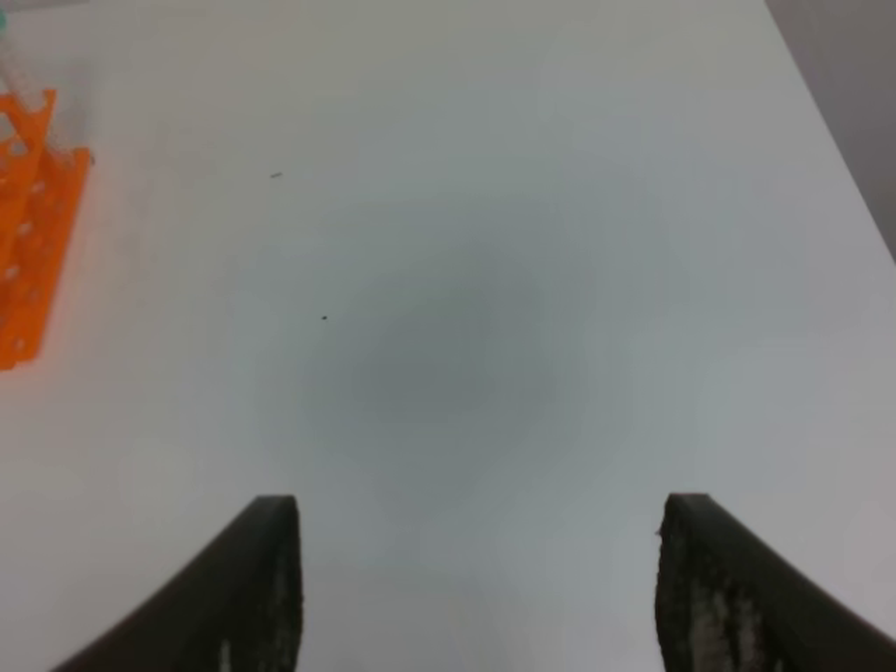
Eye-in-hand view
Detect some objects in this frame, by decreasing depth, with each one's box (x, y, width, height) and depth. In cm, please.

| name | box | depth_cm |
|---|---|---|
| orange plastic rack | [0, 91, 91, 279] | 51.5 |
| clear plastic tube | [0, 11, 71, 150] | 49.4 |

